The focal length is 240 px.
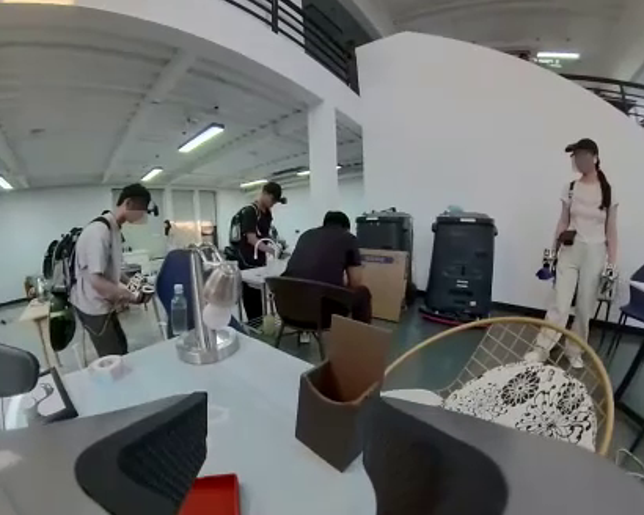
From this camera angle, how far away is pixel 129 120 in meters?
2.384

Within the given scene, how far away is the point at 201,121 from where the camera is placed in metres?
2.997

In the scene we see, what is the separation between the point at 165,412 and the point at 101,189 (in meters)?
6.489

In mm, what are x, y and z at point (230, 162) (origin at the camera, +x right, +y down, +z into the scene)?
(-1871, -2029, 4610)

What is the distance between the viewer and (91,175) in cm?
370.4

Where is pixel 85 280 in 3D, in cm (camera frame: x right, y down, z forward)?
(-122.2, 9.0, 88.0)

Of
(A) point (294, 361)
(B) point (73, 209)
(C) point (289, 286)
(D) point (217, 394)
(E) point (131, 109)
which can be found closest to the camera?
(D) point (217, 394)

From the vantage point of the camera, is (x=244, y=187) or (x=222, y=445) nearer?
(x=222, y=445)

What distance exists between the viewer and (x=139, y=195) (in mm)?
1178

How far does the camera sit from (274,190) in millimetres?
2307

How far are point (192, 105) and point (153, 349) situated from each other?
10.644ft

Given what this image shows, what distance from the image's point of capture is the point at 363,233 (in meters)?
2.513

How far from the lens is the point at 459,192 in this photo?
2.485 meters

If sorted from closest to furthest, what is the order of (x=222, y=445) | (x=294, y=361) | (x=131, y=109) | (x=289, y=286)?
(x=222, y=445)
(x=294, y=361)
(x=289, y=286)
(x=131, y=109)

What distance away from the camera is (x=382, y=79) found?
111.32 inches

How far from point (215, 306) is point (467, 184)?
9.452 feet

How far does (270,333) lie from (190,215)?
4.101m

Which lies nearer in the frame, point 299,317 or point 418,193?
point 299,317

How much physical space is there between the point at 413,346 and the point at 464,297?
741 millimetres

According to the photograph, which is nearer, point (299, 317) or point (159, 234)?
point (299, 317)

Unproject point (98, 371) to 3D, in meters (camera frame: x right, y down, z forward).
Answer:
(-0.433, 0.216, 0.310)

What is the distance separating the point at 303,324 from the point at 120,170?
5244 mm

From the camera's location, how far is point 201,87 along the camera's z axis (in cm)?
218.7
